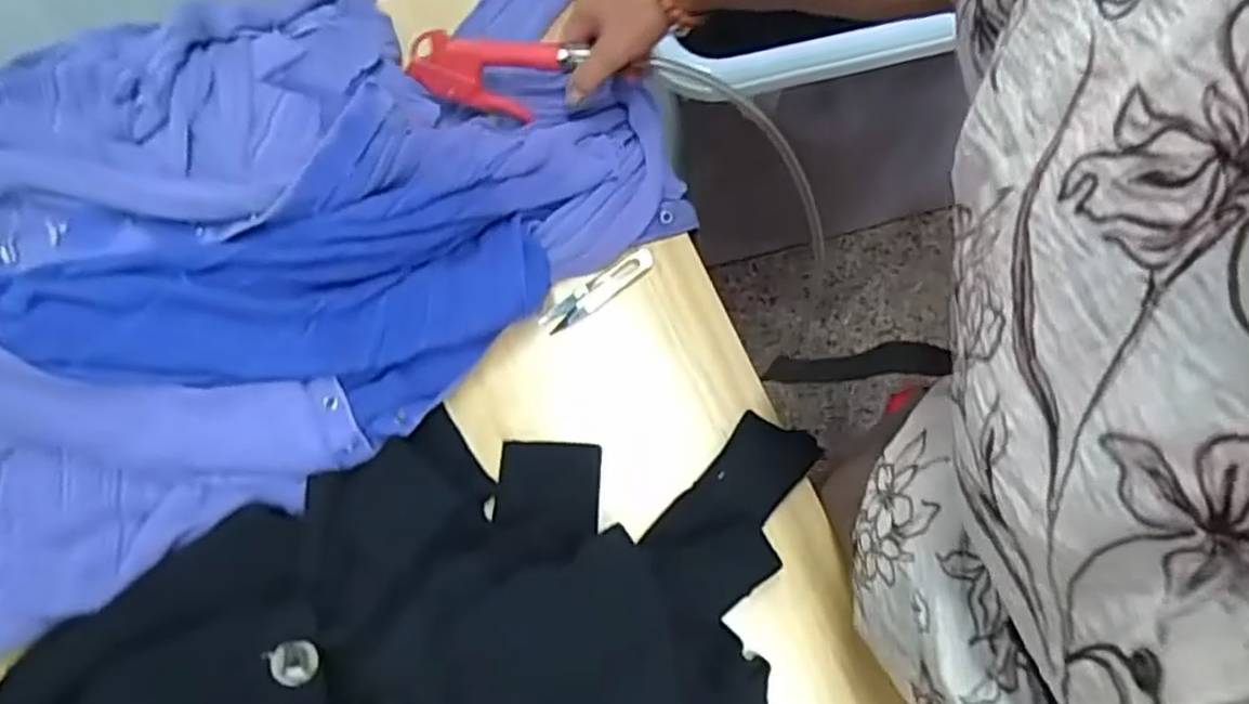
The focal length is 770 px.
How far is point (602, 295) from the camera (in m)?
0.625
